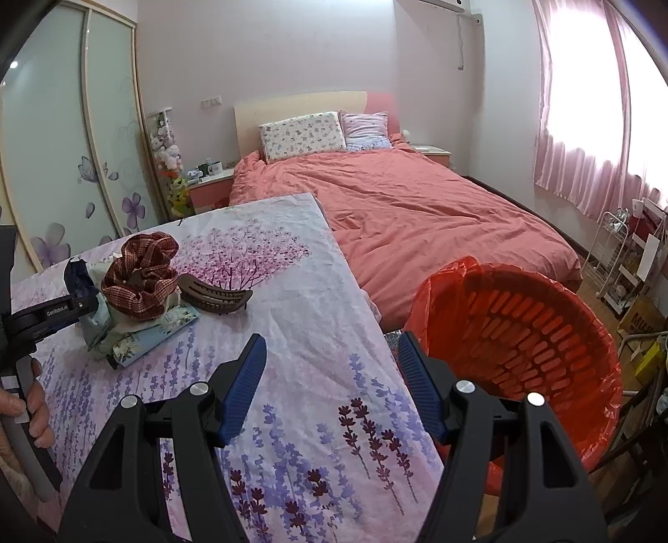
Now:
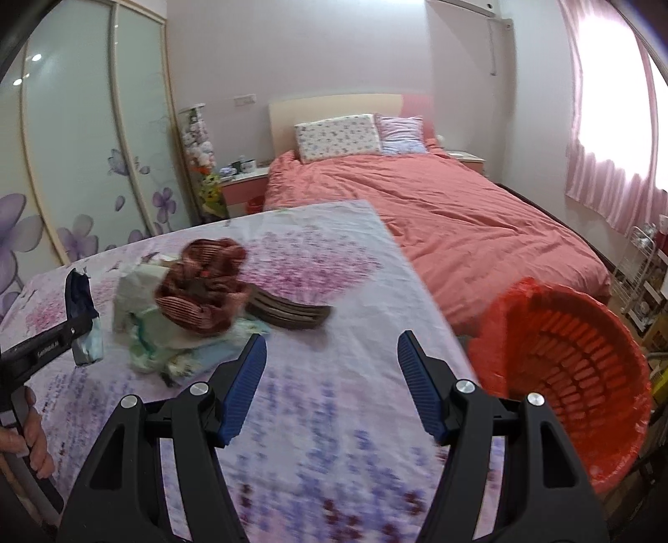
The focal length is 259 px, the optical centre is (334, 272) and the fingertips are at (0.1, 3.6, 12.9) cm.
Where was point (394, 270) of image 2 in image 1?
[322, 256]
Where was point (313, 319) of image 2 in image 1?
[236, 303]
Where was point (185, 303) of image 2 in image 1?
[124, 291]
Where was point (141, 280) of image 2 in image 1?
[96, 276]
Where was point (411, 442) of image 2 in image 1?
[315, 419]
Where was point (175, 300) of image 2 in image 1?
[117, 289]
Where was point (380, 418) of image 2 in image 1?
[288, 395]
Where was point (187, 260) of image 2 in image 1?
[126, 253]
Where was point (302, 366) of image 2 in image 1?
[223, 346]
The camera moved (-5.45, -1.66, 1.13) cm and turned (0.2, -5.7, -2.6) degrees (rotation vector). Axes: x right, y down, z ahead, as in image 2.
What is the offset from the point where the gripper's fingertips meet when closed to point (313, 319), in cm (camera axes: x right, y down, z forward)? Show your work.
Same point in image 1: (236, 303)
Lens distortion: too large to triangulate
Estimated depth ≈ 23.7 cm
Right of the camera = (x - centre x) · depth / focal length = (313 - 334) · 23.7 / 259 = -1.9 cm
Down from the camera = (y - centre y) · depth / focal length = (319 - 272) · 23.7 / 259 = 4.3 cm
Offset = (right, down, depth) - fingertips = (-1.9, 4.3, 23.7) - (0.1, 3.6, 12.9) = (-2.0, 0.7, 10.8) cm
Would the fingertips close on that exact spot? no
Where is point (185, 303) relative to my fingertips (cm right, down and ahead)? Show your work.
Same point in image 1: (124, 291)
Lens distortion: too large to triangulate
Estimated depth ≈ 19.4 cm
Right of the camera ≈ -12.8 cm
Down from the camera ≈ 2.7 cm
Offset = (right, down, depth) - fingertips = (-12.8, 2.7, 19.4) - (0.1, 3.6, 12.9) = (-12.9, -0.9, 6.5) cm
Would the fingertips close on that exact spot? no
